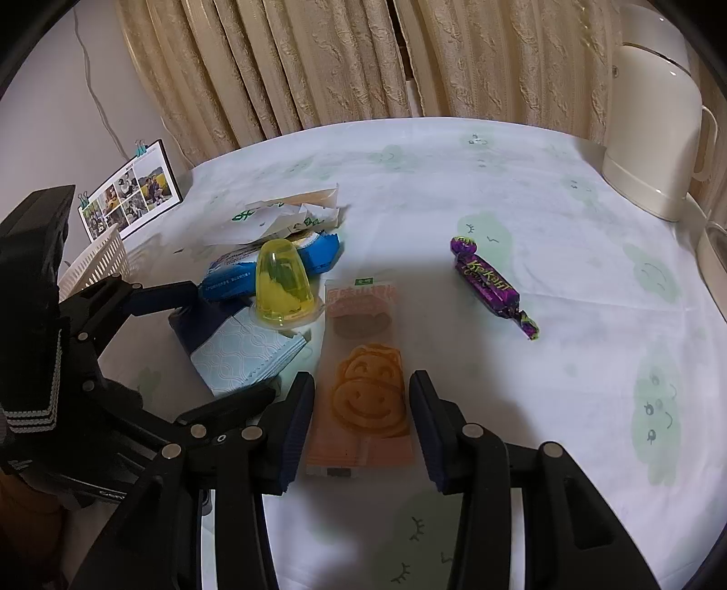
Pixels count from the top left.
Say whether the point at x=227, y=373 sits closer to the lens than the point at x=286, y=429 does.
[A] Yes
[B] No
[B]
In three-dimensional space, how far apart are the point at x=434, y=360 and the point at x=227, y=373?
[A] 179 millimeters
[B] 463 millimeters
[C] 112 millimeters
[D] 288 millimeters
[C]
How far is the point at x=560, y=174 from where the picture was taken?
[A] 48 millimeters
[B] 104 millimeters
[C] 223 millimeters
[C]
